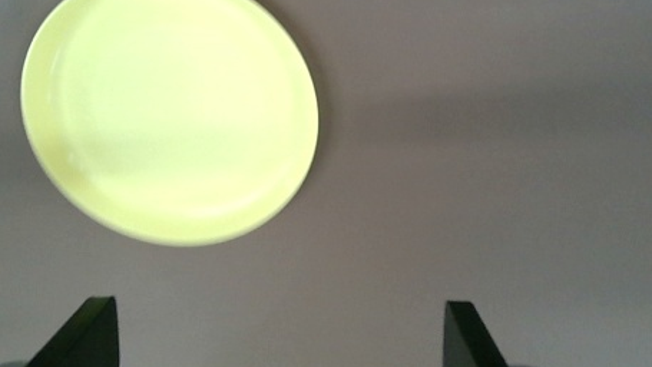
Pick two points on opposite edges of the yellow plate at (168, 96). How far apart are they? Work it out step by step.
Real span ≈ 18.5 cm
Opposite edges: (22, 106), (315, 106)
Span in pixels = 315 - 22 = 293 px
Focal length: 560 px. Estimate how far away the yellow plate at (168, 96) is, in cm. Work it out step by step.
Distance = focal length × real span / span in pixels = 560 × 18.5 / 293 = 35.4 cm
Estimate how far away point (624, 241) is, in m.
0.401
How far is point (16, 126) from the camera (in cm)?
36.7
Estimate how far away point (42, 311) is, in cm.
42.6
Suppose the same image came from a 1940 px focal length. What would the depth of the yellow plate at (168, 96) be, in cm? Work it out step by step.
Distance = focal length × real span / span in pixels = 1940 × 18.5 / 293 = 122.5 cm
